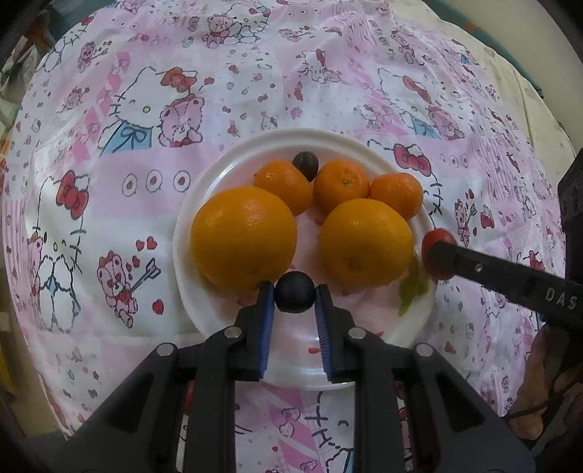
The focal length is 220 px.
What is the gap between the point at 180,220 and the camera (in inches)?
5.15

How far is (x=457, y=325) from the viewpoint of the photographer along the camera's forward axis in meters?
0.158

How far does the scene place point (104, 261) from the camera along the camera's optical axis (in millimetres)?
116

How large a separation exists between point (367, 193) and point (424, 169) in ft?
0.322

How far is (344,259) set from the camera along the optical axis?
0.131 meters

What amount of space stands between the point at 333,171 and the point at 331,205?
26 mm

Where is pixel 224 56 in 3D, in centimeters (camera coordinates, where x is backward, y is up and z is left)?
(-19.6, 21.1, 8.2)

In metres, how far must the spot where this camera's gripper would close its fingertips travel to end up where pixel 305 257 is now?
0.040

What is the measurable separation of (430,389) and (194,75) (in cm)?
29.2

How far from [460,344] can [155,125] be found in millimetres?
349

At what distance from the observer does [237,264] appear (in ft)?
0.364

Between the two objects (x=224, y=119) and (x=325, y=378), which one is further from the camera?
(x=224, y=119)

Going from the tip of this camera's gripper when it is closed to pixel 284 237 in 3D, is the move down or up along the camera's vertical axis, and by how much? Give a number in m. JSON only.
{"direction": "up", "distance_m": 0.033}

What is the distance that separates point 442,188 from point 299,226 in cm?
16.0

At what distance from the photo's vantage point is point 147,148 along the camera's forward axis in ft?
0.486

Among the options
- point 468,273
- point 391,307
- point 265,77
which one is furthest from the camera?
point 265,77

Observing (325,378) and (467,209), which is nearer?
(325,378)

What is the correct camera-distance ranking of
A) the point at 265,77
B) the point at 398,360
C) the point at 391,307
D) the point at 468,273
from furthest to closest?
1. the point at 265,77
2. the point at 391,307
3. the point at 468,273
4. the point at 398,360

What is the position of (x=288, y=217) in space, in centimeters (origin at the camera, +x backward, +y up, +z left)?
(-12.3, 0.9, 0.2)

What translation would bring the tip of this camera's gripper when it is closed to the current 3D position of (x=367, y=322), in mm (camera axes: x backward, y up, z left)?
(-21, -31, -56)

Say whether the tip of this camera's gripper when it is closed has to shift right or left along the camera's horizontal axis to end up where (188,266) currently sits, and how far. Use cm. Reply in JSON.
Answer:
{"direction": "left", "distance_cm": 6.3}

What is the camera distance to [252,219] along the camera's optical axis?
0.364 feet

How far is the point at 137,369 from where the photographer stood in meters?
0.052

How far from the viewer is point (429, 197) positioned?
190 millimetres

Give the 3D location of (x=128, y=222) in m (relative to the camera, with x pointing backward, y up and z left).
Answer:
(-0.130, 0.008, 0.118)

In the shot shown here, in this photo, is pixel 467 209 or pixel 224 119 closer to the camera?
pixel 224 119

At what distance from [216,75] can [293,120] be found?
0.321 feet
